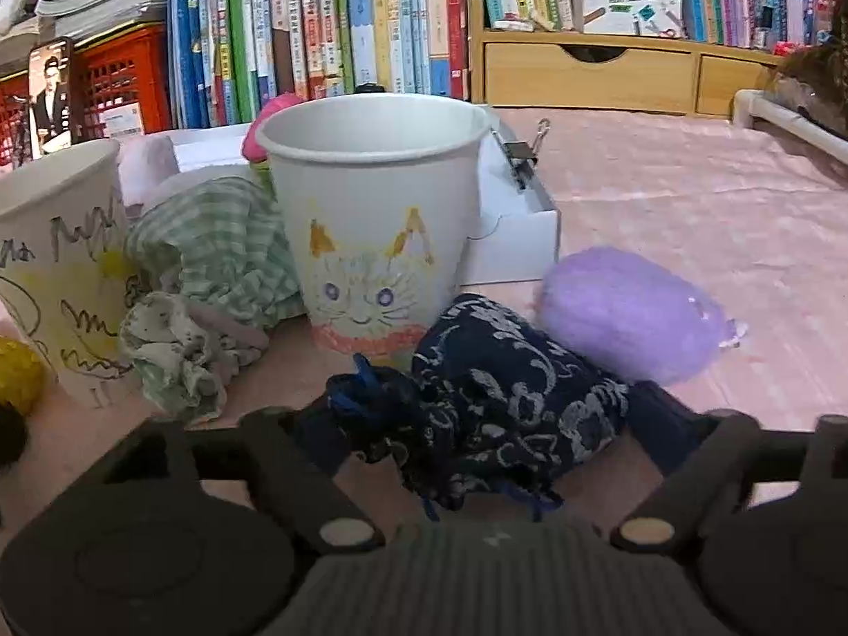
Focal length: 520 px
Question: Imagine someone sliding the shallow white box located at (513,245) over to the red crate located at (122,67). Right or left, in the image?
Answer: Left

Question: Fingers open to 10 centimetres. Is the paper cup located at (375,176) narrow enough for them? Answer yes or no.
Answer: Yes

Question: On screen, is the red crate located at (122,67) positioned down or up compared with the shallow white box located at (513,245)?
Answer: Up

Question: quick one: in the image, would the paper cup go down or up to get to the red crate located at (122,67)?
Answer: Up

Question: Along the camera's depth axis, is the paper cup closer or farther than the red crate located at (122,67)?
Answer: Closer

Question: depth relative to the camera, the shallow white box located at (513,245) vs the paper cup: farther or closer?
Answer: Farther

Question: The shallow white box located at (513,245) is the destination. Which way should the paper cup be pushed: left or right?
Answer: Right

